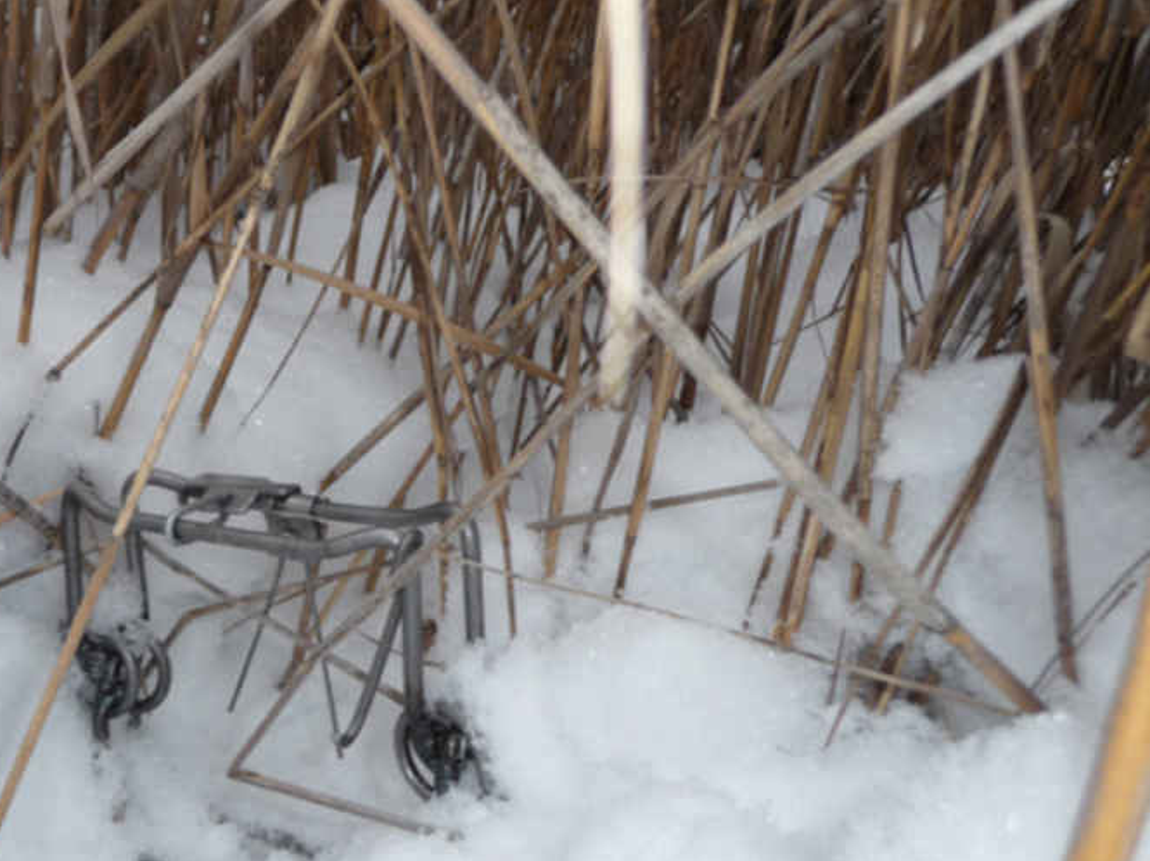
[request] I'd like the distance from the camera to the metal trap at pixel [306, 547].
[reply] 53.2 cm.
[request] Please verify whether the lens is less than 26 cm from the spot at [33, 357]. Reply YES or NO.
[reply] NO.
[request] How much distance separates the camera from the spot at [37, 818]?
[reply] 55.8 cm.
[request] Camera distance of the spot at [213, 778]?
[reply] 61.5 cm.
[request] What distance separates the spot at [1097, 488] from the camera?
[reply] 52.6 cm.
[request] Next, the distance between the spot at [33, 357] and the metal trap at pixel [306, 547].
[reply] 14.8 cm.
